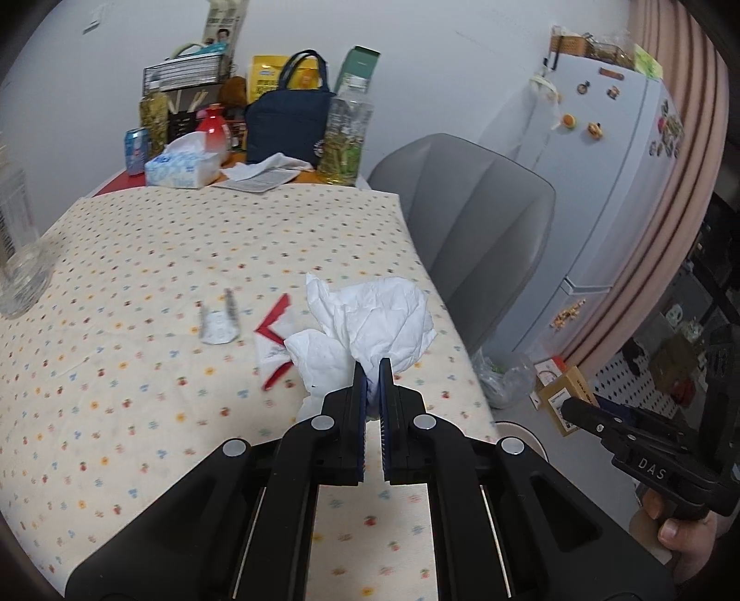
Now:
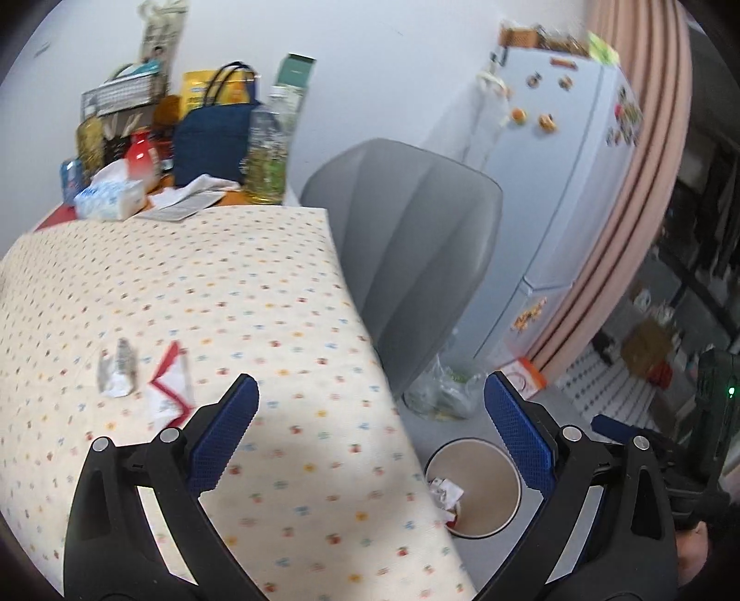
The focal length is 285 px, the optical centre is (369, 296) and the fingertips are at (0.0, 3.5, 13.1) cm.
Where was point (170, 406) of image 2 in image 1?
[280, 351]
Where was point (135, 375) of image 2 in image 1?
[237, 324]
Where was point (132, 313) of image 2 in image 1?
[226, 270]
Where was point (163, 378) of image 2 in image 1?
[271, 327]
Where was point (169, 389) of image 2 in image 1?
[279, 337]
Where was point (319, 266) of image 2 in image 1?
[400, 244]
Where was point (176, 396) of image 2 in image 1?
[285, 344]
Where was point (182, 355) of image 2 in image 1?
[289, 307]
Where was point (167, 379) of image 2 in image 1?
[276, 328]
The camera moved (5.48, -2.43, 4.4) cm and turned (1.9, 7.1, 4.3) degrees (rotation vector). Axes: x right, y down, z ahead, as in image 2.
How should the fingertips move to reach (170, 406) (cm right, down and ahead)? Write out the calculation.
In image 1: (280, 351)
Lens distortion: too large to triangulate
Depth by eye ≈ 16.3 cm
Right of the camera ≈ -14.9 cm
Down from the camera ≈ 8.3 cm
Offset = (right, down, depth) − fingertips = (-14.9, 8.3, 16.3) − (0.0, 3.5, 13.1) = (-14.9, 4.8, 3.2) cm
Between the fingers? no
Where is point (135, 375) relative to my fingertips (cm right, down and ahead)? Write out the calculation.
In image 1: (237, 324)
Lens distortion: too large to triangulate
Depth by eye ≈ 17.5 cm
Right of the camera ≈ -20.1 cm
Down from the camera ≈ 6.8 cm
Offset = (right, down, depth) − fingertips = (-20.1, 6.8, 17.5) − (0.0, 3.5, 13.1) = (-20.1, 3.3, 4.4) cm
Between the fingers? no
